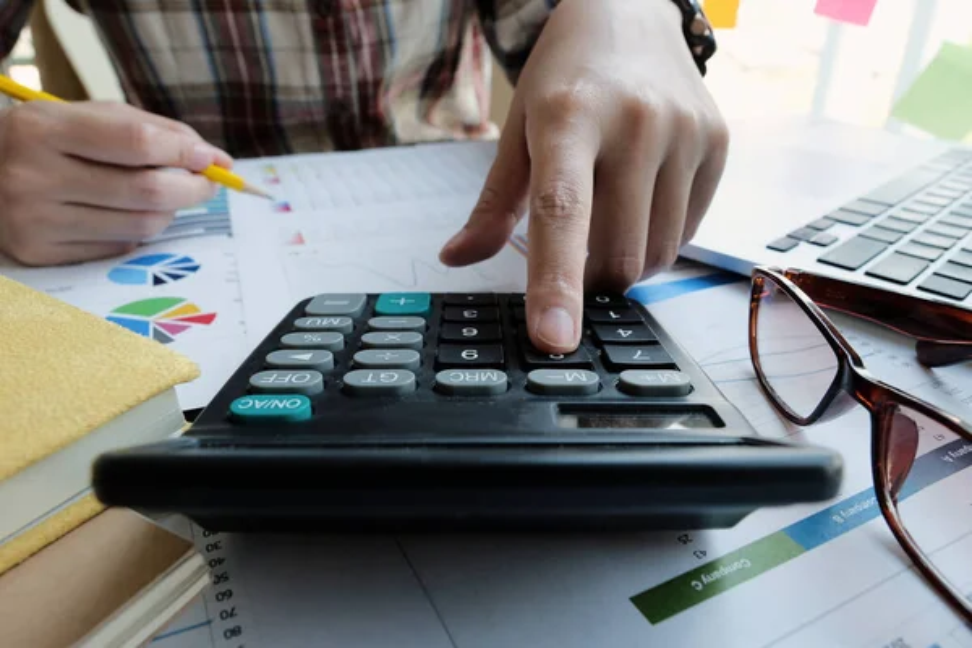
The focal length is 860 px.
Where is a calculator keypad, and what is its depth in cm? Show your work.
Location: (452, 355)
Endpoints: (264, 358), (666, 352)
Size in pixels = sqrt((666 - 264)^2 + (358 - 352)^2) = 402 px
Real size ≈ 10.4 cm
Depth = focal length * real size / size in pixels = 860 * 10.4 / 402 = 22.2 cm
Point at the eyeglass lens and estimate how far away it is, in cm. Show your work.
Location: (792, 352)
Endpoints: (767, 277), (812, 412)
Size in pixels = sqrt((812 - 767)^2 + (412 - 277)^2) = 142 px
Real size ≈ 4.4 cm
Depth = focal length * real size / size in pixels = 860 * 4.4 / 142 = 26.6 cm
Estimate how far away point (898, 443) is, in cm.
21.8
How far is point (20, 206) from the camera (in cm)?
32.8
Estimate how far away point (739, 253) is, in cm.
33.5
